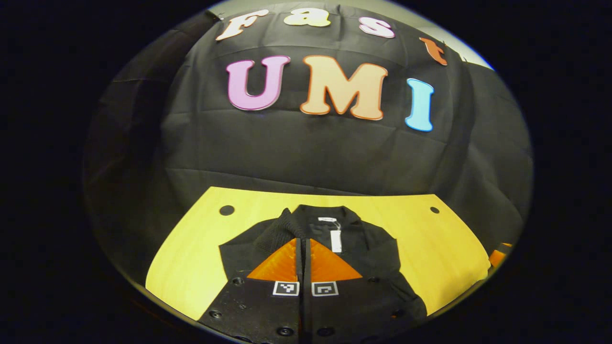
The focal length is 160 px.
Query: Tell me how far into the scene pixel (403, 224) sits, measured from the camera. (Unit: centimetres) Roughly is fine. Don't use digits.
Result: Forty centimetres
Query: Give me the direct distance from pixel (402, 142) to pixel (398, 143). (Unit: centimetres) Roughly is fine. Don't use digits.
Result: Two centimetres
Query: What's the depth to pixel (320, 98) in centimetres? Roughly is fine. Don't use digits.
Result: Fifty-one centimetres
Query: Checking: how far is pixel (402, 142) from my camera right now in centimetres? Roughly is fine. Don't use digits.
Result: Fifty-six centimetres
